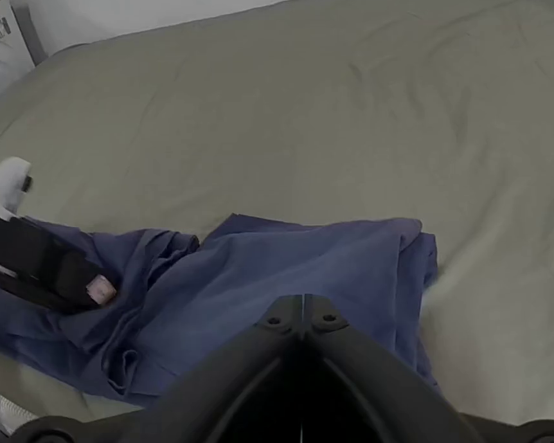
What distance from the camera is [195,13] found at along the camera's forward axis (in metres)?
1.146

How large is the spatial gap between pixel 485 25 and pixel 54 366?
0.820m

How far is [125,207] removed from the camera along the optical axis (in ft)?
1.319

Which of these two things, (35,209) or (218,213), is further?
(35,209)

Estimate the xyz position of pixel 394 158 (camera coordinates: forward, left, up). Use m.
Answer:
(0.364, -0.123, 0.063)

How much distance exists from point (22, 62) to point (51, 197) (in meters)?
1.221

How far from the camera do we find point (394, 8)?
733 mm

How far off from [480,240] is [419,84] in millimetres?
274

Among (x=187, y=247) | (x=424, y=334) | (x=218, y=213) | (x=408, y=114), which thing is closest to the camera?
(x=424, y=334)

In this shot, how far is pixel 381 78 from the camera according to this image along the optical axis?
486 mm

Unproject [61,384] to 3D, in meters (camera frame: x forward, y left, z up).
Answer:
(0.258, 0.178, -0.143)

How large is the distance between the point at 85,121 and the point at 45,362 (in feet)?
1.612

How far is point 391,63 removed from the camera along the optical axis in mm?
512

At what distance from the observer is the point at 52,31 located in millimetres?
1274

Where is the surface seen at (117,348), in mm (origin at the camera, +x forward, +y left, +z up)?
(244, 114, -96)

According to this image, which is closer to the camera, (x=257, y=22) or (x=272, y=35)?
(x=272, y=35)

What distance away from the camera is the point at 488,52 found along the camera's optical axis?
18.82 inches

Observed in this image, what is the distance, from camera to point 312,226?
30.9 cm

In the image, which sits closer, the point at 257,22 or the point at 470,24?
the point at 470,24

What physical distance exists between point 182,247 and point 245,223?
0.061 meters

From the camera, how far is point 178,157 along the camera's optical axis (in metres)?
0.449

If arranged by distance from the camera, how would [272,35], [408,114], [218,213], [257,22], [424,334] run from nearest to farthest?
[424,334]
[218,213]
[408,114]
[272,35]
[257,22]

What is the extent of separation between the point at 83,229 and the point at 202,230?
15.5cm
